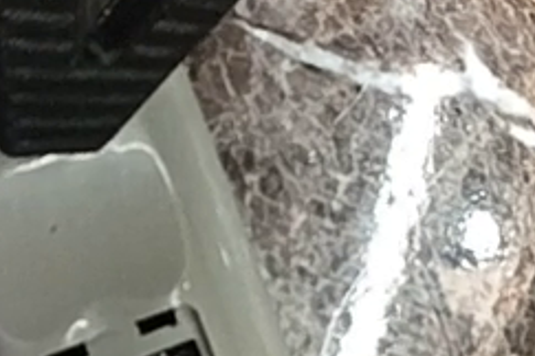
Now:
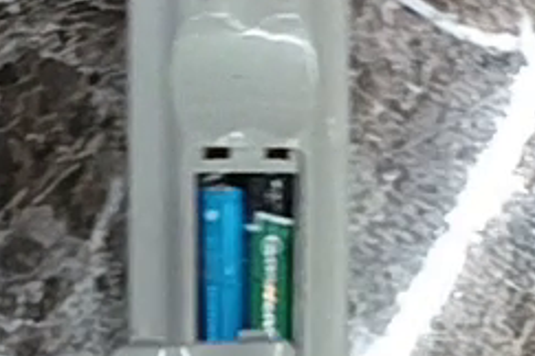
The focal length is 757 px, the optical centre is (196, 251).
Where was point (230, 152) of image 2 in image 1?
[86, 349]
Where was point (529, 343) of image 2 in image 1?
out of view
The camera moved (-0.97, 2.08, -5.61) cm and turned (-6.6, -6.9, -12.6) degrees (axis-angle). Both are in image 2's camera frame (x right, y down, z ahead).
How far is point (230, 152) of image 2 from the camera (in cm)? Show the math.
Same point in image 1: (86, 349)
Lens distortion: small
With the camera's turn undone = (86, 349) rotated by (6.6, 6.9, 12.6) degrees = (169, 245)
Shift in y = 245 - 152 = 93 px
Pixels from centre = 245 - 251 = -6 px
Depth = (focal length × move down - pixels from centre × move ahead) / shift = (757 × 2.08 - (-6) × (-5.61)) / 93 = (1574.56 - 33.66) / 93 = 1540.9 / 93 = 16.6 cm
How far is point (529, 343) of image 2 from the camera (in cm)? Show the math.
Same point in image 1: out of view, so can't triangulate
Estimated depth ≈ 18.8 cm
